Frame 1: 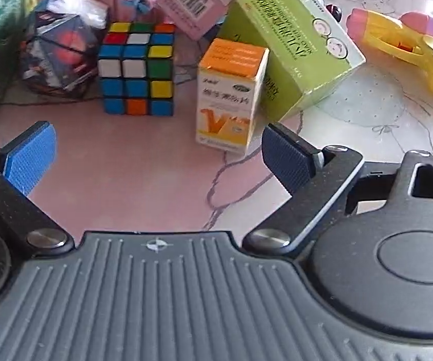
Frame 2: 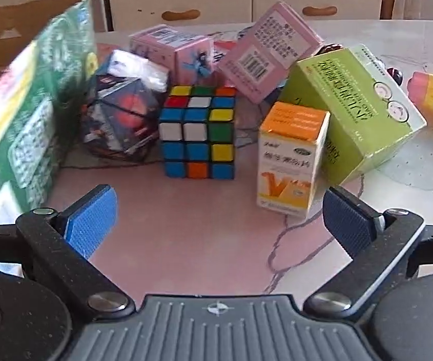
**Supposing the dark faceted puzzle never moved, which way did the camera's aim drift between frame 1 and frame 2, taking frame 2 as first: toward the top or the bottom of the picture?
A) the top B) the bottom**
B

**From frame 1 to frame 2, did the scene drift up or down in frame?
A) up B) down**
B

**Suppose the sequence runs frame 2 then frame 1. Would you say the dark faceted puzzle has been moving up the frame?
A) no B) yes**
B

